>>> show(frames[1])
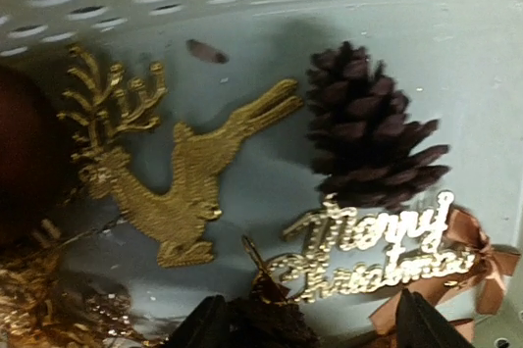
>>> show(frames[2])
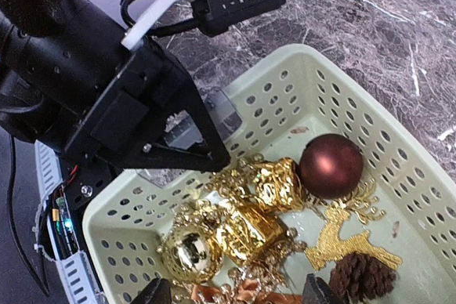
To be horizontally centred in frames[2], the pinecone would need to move left.
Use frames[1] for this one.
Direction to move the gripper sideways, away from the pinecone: left.
